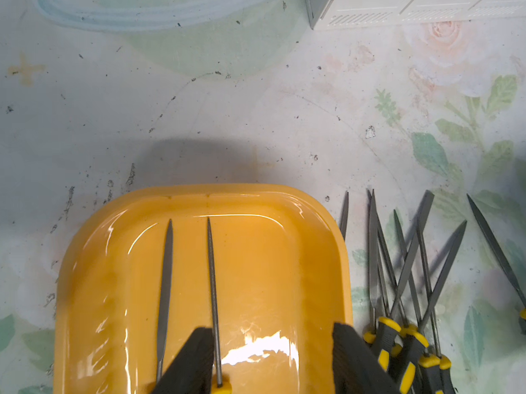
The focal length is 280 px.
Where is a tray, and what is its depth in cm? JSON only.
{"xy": [279, 249], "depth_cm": 23.8}
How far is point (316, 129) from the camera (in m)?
0.258
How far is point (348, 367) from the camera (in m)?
0.073
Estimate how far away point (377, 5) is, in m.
0.250
